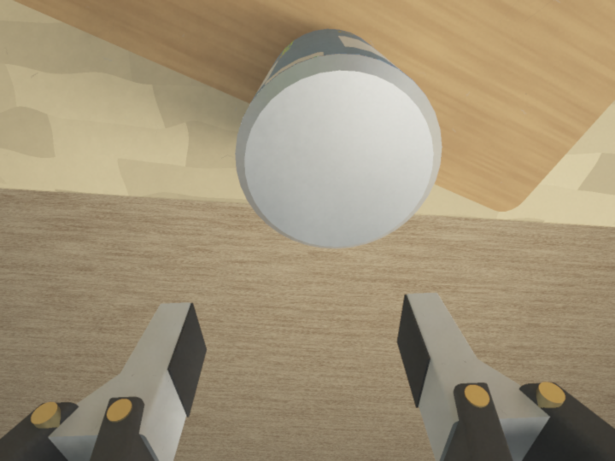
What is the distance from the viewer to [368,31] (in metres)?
0.194

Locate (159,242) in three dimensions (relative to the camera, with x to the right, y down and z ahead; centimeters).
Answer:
(-54.2, 4.5, 126.8)

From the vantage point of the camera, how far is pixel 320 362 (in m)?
1.651

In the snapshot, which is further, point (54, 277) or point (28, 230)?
point (54, 277)

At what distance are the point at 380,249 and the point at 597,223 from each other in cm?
101.2

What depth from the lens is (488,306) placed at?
4.687 feet

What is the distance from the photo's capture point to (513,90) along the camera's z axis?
210 mm

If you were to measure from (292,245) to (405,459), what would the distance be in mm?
1811

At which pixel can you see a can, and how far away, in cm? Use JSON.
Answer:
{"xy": [336, 143], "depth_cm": 11.7}

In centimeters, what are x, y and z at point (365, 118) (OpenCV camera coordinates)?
(1.9, -3.6, 11.2)

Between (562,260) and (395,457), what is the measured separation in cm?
163.6

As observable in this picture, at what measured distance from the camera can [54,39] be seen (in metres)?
0.200

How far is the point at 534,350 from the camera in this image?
1.580m

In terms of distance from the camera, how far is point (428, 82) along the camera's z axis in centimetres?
20.8

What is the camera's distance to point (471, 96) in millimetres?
213

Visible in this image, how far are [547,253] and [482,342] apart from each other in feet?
1.697

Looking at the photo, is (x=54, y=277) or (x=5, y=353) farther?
(x=5, y=353)

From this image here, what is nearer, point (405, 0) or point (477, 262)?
point (405, 0)
